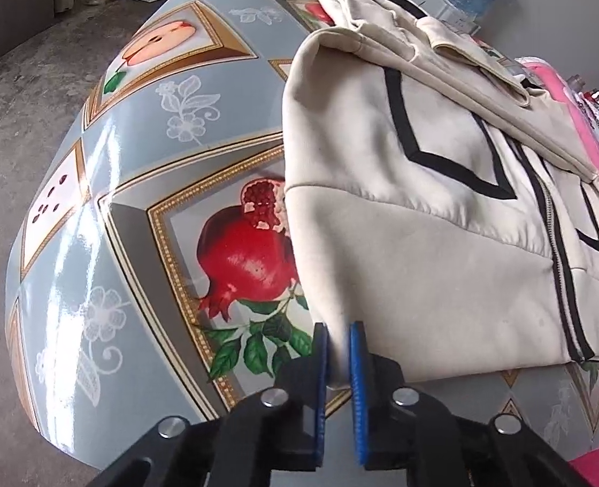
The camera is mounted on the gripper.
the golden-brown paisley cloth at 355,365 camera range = not in view
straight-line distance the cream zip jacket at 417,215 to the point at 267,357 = 10.9 cm
